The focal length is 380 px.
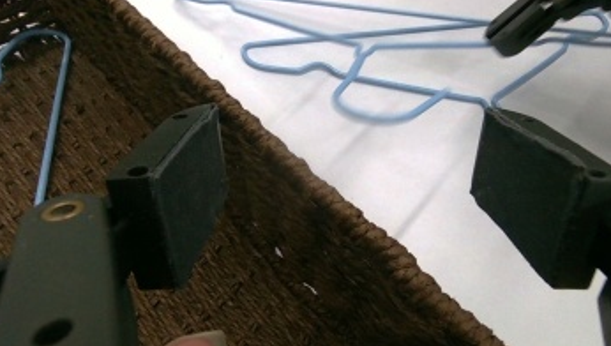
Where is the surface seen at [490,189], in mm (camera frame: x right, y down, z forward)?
(51, 5, 103)

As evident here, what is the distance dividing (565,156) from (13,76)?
1.189ft

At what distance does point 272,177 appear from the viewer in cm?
15.5

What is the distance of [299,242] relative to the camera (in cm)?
18.1

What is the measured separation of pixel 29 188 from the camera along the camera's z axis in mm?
255

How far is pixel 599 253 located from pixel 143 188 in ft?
0.305

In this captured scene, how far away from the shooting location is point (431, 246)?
0.828 ft

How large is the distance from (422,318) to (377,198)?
15.0 centimetres

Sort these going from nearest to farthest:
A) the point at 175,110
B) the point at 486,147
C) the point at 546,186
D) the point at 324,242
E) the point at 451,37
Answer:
the point at 546,186
the point at 486,147
the point at 324,242
the point at 175,110
the point at 451,37

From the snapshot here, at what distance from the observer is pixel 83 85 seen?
0.301 metres

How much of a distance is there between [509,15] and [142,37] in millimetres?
242

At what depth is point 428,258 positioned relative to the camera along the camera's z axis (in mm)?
248

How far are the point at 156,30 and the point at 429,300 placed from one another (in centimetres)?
15.6

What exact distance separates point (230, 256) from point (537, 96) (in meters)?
0.299

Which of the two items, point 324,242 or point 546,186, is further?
point 324,242

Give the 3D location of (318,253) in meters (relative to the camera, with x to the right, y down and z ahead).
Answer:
(0.006, 0.035, 0.169)

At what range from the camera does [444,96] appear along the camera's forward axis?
1.068 feet

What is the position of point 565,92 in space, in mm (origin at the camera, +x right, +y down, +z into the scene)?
(241, -74, 338)

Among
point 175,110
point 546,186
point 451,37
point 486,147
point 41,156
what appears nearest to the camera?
point 546,186

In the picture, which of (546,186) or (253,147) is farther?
(253,147)

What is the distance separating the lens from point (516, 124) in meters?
0.093

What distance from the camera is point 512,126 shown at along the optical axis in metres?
0.093
